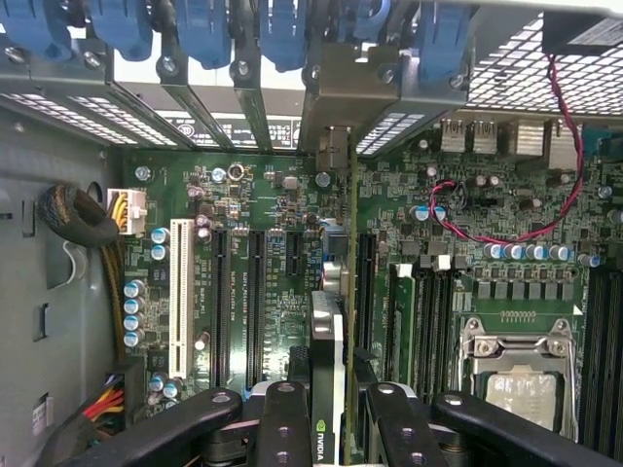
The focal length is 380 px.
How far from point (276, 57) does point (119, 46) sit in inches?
1.57

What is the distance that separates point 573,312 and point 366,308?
0.421 ft

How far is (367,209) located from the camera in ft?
0.72

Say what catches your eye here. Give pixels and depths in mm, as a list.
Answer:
- green motherboard (244, 195): 216 mm

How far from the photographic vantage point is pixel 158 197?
0.21 metres

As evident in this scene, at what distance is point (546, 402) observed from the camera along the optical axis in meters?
0.23

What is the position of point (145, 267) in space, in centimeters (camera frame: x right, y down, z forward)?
(-9.2, 1.6, 21.2)

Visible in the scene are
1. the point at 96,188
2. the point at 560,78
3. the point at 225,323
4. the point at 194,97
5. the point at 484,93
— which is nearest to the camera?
the point at 194,97

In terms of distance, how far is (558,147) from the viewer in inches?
7.69

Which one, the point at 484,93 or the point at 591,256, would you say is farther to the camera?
the point at 591,256

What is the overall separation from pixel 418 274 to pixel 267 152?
4.25 inches

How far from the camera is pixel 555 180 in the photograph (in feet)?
0.72

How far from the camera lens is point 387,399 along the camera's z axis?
0.10 meters

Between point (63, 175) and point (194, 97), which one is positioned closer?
point (194, 97)

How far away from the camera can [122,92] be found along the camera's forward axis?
116 mm

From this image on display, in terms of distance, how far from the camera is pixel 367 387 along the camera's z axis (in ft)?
0.36

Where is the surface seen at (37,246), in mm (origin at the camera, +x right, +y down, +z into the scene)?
(-109, 3, 152)

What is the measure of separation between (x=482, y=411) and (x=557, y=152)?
0.16 metres
